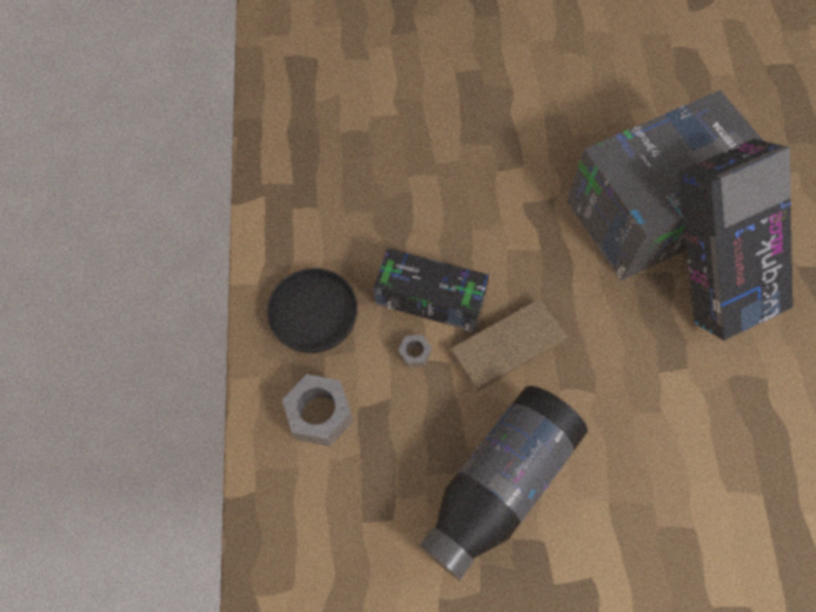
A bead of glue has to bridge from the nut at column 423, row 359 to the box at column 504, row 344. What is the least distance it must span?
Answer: approximately 0.5 in
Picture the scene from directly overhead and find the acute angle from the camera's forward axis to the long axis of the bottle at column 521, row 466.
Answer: approximately 41 degrees
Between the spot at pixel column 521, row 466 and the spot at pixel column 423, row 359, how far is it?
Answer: approximately 4.0 in
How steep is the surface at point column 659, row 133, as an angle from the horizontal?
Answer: approximately 0 degrees
